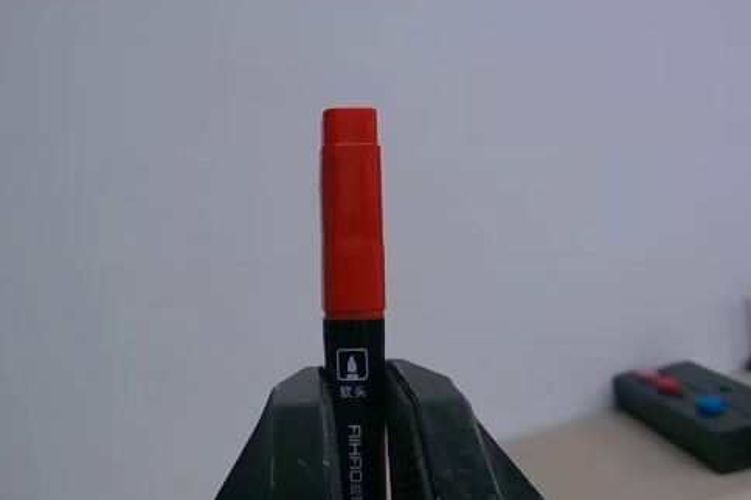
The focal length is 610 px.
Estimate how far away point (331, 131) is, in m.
0.099
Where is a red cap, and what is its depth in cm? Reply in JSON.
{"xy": [351, 152], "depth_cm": 9.8}
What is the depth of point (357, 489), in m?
0.096
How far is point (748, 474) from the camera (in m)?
0.507
